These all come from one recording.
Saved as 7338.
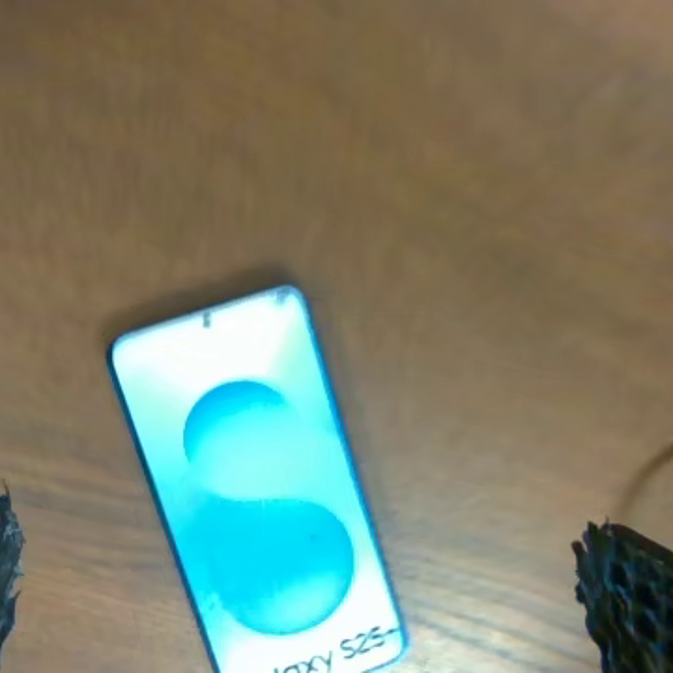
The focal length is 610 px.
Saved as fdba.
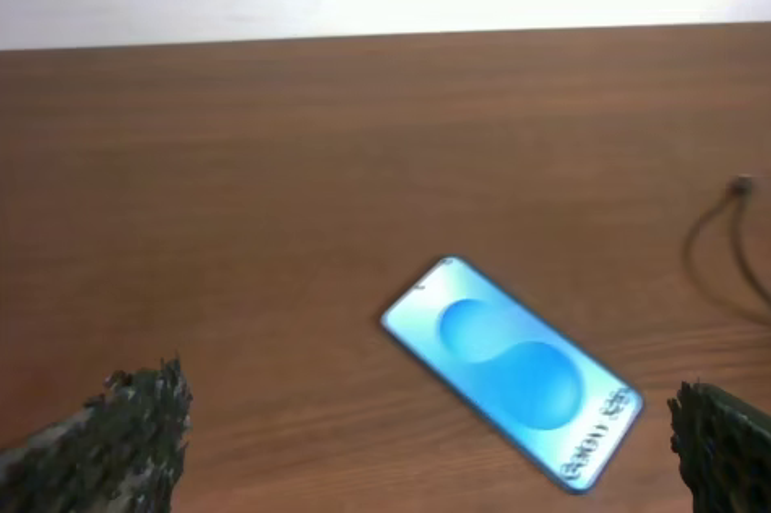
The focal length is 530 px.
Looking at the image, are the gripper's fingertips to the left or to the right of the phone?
Left
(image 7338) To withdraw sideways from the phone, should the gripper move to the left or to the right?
Right
